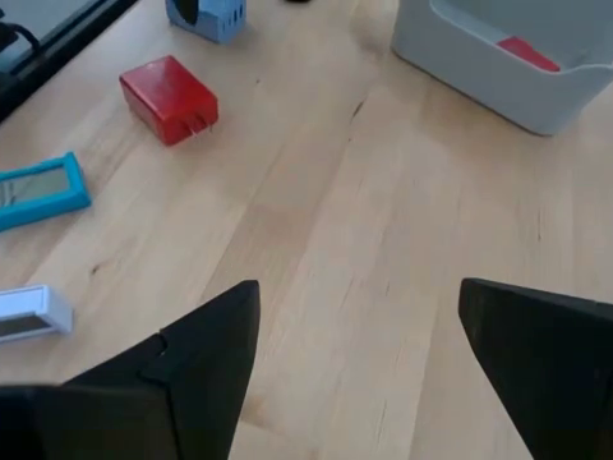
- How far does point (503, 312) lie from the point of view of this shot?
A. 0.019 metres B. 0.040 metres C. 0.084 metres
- C
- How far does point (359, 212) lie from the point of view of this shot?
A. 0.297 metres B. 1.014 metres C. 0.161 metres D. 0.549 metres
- A
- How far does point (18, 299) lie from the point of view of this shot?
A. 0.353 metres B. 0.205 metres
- B
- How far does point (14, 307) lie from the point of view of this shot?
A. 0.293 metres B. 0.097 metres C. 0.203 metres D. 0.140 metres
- C
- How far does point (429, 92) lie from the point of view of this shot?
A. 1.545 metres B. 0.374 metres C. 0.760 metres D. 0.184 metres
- B
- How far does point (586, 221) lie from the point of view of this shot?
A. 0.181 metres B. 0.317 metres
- B
